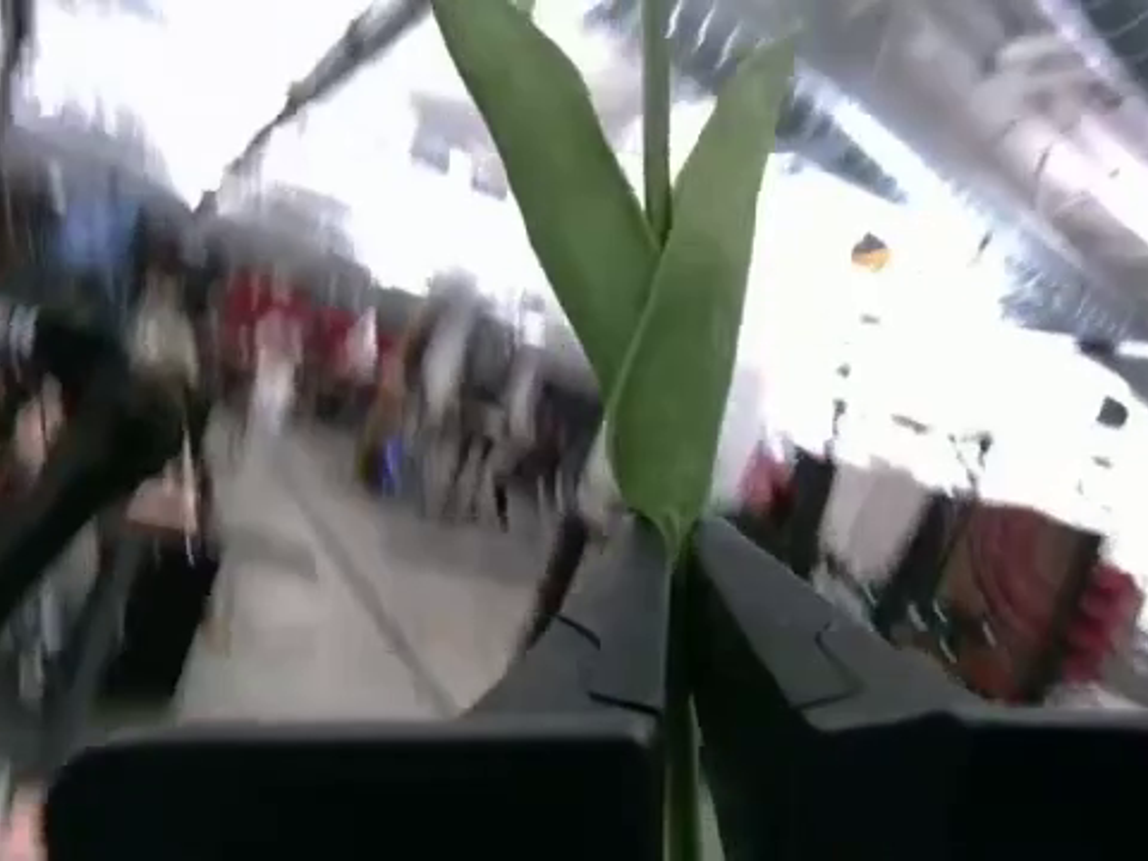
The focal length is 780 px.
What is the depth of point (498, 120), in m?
0.120
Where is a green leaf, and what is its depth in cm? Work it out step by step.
Pixel: (587, 226)
Edges: (514, 199), (612, 156)
Span in the image = √((612 − 514)² + (199 − 156)²) = 107 px
Real span ≈ 1.6 cm
Distance = focal length × real span / span in the image = 780 × 1.6 / 107 = 11.7 cm
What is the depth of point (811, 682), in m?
0.063
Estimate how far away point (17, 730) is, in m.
1.936
